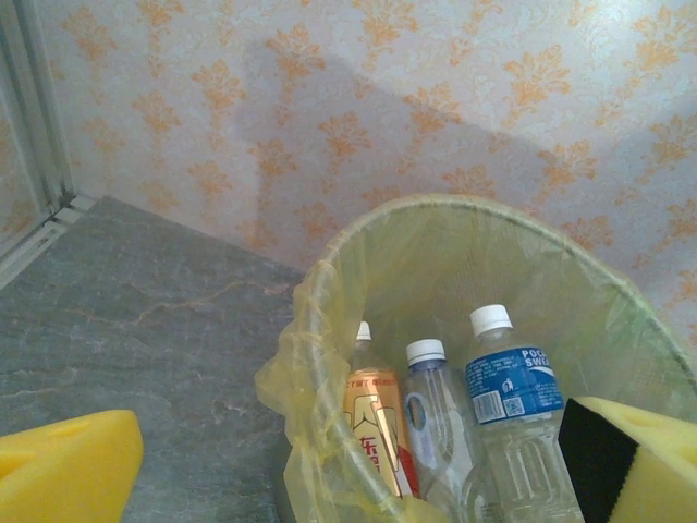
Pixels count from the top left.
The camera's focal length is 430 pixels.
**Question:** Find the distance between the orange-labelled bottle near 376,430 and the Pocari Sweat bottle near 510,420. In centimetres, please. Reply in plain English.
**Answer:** Straight-line distance, the orange-labelled bottle near 376,430 to the Pocari Sweat bottle near 510,420: 9.6cm.

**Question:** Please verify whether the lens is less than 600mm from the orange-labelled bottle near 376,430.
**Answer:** Yes.

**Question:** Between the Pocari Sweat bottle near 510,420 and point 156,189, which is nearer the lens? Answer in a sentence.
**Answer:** Between point 156,189 and the Pocari Sweat bottle near 510,420, the one closer to the camera is the Pocari Sweat bottle near 510,420.

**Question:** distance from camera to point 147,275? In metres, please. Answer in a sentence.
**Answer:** From the lens, point 147,275 is about 0.533m away.

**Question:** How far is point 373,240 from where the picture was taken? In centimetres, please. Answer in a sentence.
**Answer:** In camera coordinates, point 373,240 has a depth of 28.5cm.

